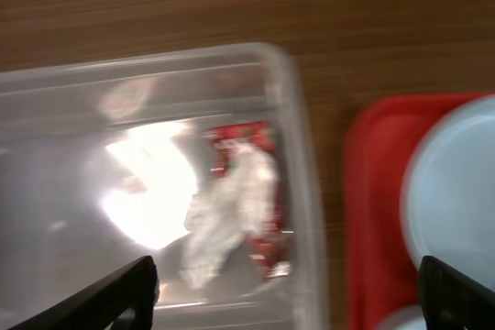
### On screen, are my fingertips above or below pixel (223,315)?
In the image, the fingertips are above pixel (223,315).

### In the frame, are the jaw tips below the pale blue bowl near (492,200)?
Yes.

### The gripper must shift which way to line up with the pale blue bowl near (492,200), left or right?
Right, I think.

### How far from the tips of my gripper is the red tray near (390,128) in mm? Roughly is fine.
About 194 mm.

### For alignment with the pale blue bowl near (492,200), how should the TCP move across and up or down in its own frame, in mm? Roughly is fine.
It's 171 mm right and 63 mm down in the gripper's frame.

